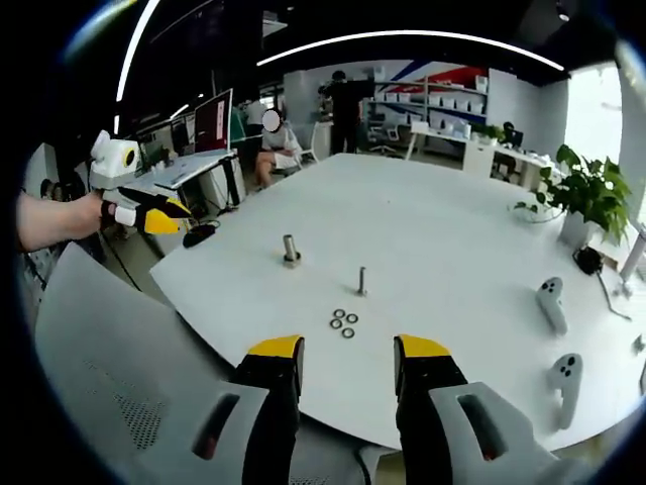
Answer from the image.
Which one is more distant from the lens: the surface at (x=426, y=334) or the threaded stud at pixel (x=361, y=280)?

Looks like the threaded stud at pixel (x=361, y=280).

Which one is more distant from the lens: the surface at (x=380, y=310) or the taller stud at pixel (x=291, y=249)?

Looks like the taller stud at pixel (x=291, y=249).

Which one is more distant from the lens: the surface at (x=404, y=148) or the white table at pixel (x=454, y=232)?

Looks like the surface at (x=404, y=148).

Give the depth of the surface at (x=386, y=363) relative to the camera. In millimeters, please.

Approximately 245 mm.

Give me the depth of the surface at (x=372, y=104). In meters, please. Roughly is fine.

It's roughly 4.64 m from the lens.

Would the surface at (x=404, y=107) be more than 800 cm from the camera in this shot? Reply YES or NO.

NO

